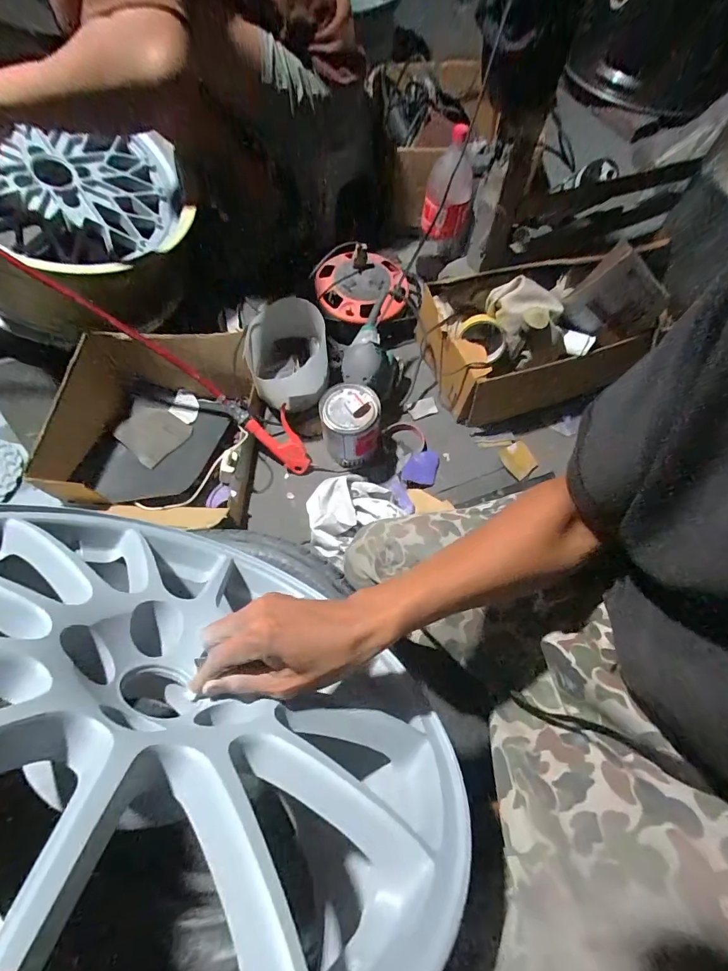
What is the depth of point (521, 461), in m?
0.845
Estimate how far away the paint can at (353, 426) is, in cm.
78.2
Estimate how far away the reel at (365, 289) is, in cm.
91.2
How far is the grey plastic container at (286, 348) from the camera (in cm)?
81.0
